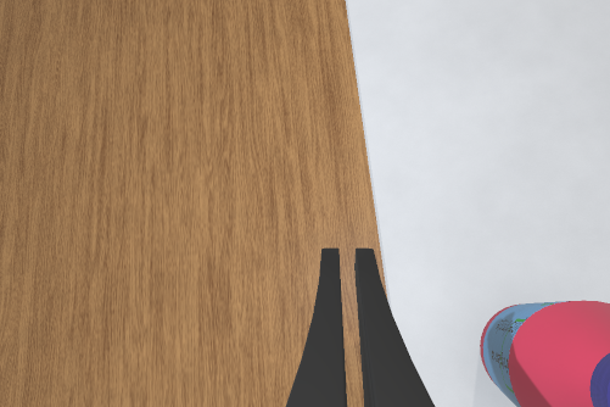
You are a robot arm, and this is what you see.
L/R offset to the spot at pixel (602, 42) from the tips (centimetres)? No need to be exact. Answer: 19 cm to the right, approximately.
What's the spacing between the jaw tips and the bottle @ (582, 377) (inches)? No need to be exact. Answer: I'd put it at 3 in.
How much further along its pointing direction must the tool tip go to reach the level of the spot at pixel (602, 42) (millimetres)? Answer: 202 mm ahead.
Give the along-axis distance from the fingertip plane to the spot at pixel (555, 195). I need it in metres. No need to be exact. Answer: Roughly 0.12 m.
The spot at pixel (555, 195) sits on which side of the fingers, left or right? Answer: It's right for the spot at pixel (555, 195).
